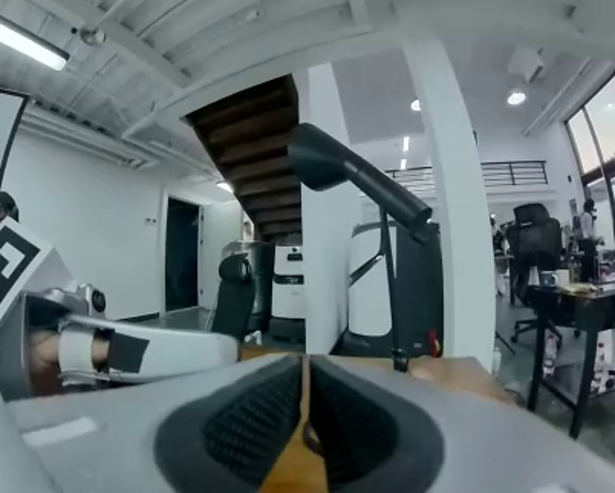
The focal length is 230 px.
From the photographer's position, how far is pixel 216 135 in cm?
239.3

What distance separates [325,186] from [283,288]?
1.969 m

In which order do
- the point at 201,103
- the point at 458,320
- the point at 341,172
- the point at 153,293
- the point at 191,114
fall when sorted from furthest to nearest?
the point at 153,293, the point at 191,114, the point at 201,103, the point at 458,320, the point at 341,172

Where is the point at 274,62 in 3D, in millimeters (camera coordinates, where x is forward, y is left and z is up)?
(1518, 257, 1456)

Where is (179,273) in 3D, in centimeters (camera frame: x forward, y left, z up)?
(371.0, 222.1, -47.7)

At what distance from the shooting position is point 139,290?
2.952 metres

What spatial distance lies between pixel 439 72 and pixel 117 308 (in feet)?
13.763

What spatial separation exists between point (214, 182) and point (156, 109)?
2142 millimetres

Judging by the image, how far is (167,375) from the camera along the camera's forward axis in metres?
0.106

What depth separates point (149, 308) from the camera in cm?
305.8

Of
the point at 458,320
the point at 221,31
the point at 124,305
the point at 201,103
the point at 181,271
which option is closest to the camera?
the point at 458,320

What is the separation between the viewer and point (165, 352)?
112mm

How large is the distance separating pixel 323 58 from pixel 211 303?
156.04 inches

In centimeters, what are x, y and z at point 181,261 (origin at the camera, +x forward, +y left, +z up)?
(376.4, 221.9, -26.6)

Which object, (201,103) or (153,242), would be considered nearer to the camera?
(201,103)

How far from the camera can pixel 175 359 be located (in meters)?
0.112

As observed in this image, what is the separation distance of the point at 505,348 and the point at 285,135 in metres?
2.911

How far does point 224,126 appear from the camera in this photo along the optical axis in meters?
2.364

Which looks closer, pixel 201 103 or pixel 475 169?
pixel 475 169

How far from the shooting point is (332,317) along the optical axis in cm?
184.0

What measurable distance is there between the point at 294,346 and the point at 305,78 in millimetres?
2332

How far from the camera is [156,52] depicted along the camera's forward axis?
1416 millimetres

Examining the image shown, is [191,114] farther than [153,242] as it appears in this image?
No
